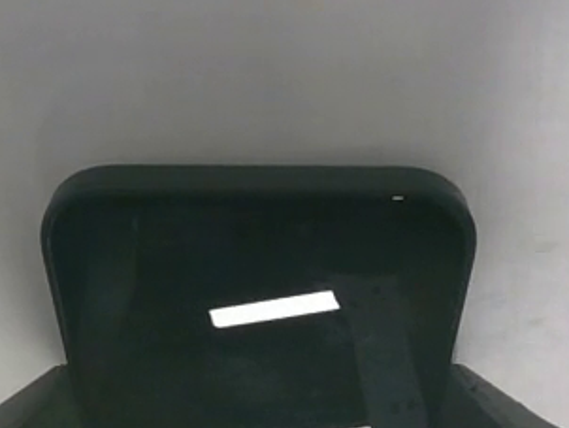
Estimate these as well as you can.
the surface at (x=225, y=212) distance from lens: 11.9 cm.
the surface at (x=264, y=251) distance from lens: 12.3 cm.
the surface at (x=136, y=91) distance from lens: 11.8 cm.
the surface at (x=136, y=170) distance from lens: 12.3 cm.
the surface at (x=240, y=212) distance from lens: 11.9 cm.
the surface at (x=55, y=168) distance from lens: 12.5 cm.
